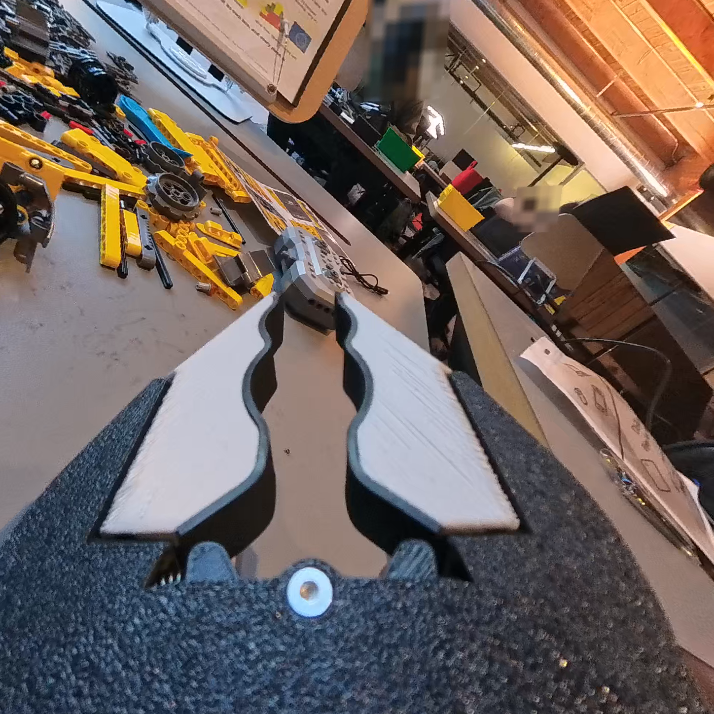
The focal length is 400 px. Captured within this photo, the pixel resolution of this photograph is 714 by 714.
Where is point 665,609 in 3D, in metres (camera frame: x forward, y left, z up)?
(0.226, -0.151, -0.125)

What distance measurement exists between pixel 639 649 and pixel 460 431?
0.126ft

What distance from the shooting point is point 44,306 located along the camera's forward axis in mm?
159

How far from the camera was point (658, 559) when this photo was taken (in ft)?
0.913

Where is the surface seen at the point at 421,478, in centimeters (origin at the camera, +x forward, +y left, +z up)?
(7.4, -1.1, -2.1)

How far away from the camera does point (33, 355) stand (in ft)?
0.471

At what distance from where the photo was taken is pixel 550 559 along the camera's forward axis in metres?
0.065

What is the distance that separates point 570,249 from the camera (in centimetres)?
180.6

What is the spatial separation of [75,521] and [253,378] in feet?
0.146

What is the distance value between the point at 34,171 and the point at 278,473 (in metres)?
0.189

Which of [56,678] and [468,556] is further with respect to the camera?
[468,556]

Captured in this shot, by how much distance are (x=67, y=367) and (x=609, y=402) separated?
1.425 feet

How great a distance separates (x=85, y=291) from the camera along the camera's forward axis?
0.181 metres

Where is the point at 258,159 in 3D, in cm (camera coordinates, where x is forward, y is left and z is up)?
(53.4, 14.4, 28.1)

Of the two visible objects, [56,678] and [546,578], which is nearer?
[56,678]

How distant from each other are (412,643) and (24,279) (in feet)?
0.666

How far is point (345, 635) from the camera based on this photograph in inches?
1.95

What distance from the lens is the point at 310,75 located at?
54.6 centimetres

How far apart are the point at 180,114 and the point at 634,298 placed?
31.01 inches

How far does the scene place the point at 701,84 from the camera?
4787 mm
